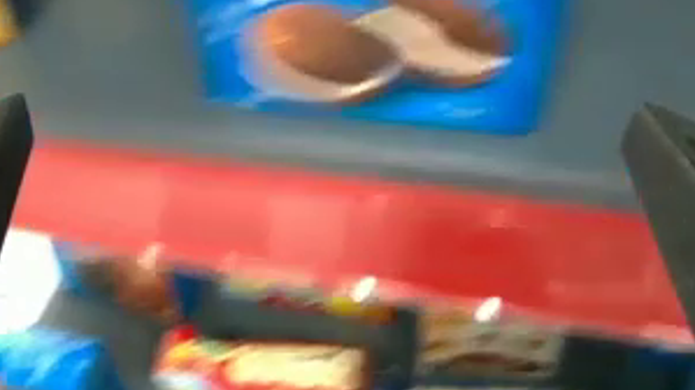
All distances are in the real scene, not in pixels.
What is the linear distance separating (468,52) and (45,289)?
58.8cm

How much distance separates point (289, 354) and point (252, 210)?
33.1cm

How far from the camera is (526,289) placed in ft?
0.867

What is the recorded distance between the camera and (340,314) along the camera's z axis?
2.251 ft

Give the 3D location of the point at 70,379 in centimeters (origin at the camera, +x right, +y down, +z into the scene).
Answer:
(-21.2, 14.2, 56.5)

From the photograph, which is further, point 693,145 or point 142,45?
point 142,45

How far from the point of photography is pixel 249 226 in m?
0.275

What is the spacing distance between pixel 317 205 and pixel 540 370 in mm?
436

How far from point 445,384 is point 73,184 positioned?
29.5 cm

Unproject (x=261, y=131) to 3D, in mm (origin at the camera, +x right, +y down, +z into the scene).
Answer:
(-31, -23, 266)

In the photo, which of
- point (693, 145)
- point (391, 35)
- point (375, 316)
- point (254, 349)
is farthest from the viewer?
point (375, 316)

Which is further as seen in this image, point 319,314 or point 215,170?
point 319,314

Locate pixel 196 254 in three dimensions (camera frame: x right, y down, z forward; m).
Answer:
(-0.058, 0.023, 0.286)

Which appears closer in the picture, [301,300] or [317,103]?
[317,103]

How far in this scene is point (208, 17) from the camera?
0.807 ft

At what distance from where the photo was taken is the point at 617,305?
26.0 centimetres

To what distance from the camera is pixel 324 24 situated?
240 millimetres

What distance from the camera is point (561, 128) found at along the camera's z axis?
26.3cm

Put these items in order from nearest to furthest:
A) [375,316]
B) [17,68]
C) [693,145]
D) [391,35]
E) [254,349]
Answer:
[693,145], [391,35], [17,68], [254,349], [375,316]

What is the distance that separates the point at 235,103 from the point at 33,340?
394mm

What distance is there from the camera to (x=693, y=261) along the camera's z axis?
0.111m

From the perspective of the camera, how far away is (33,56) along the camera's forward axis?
0.301 metres

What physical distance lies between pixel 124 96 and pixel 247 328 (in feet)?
1.417
